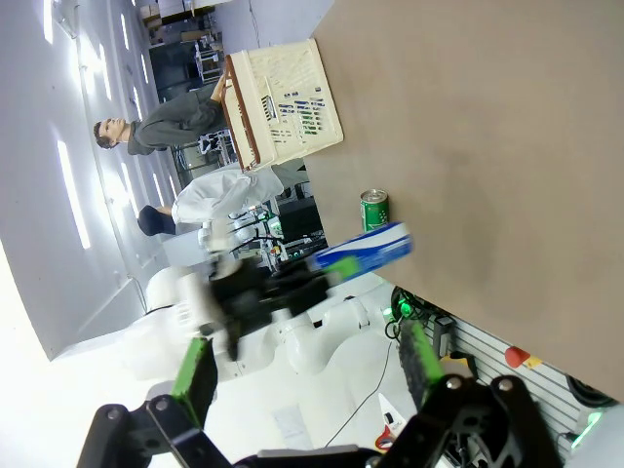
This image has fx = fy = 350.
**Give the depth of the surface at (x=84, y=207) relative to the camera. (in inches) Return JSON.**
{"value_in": 121.1}

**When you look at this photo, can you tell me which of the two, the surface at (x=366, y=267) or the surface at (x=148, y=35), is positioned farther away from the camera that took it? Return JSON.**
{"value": "surface at (x=148, y=35)"}

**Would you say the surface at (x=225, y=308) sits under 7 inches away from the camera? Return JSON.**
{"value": false}

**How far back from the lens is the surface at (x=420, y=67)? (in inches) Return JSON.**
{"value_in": 16.9}

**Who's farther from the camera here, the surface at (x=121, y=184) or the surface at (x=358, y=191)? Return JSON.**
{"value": "surface at (x=121, y=184)"}

